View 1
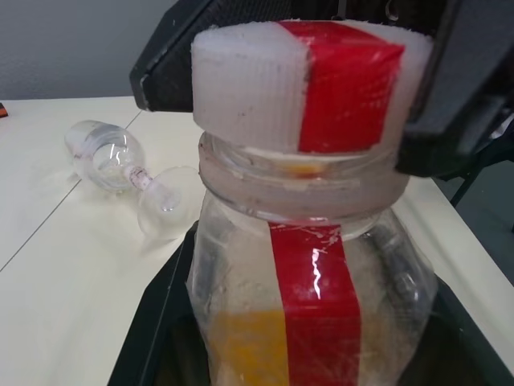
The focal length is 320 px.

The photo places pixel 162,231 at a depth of 288 mm.
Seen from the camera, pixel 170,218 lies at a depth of 294 mm.
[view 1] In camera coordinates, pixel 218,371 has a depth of 62 mm.
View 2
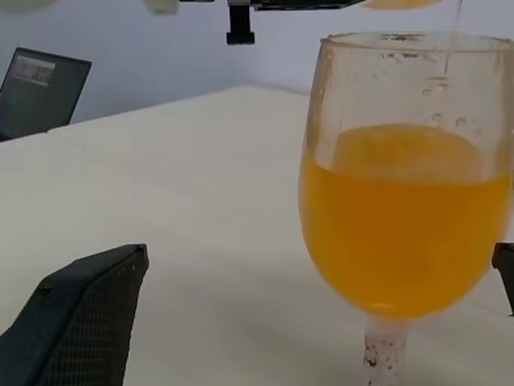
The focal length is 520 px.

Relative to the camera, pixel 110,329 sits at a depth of 82 mm.
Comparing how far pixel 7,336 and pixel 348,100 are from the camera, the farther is pixel 348,100.
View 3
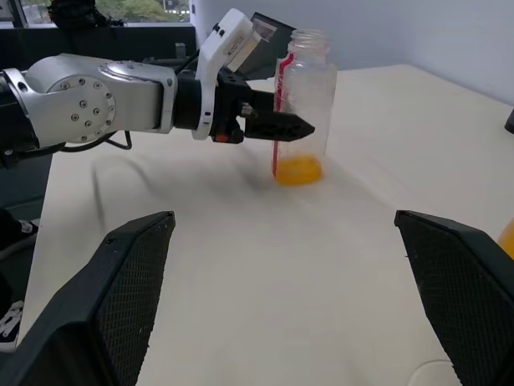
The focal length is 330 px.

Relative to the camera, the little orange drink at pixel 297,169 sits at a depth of 372 mm.
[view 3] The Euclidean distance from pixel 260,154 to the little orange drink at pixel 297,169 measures 74 mm.
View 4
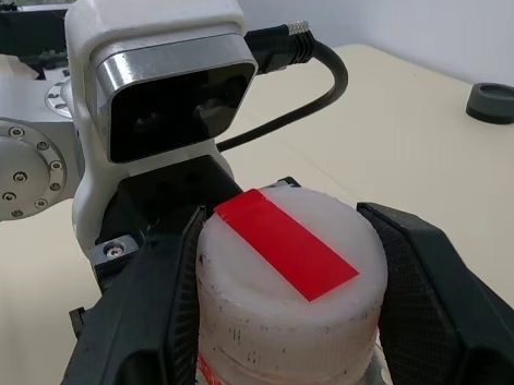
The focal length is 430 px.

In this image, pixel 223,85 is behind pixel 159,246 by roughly 48 mm.
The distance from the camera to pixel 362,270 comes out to 81 mm.
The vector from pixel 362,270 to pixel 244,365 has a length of 29 mm.
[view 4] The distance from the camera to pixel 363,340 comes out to 84 mm.
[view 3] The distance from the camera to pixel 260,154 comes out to 429 mm.
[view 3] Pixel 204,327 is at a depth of 235 mm.
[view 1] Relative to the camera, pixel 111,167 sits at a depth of 309 mm.
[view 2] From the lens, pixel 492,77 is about 145 mm away.
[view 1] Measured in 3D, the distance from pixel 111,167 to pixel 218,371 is 288 mm.
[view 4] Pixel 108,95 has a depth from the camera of 101 mm.
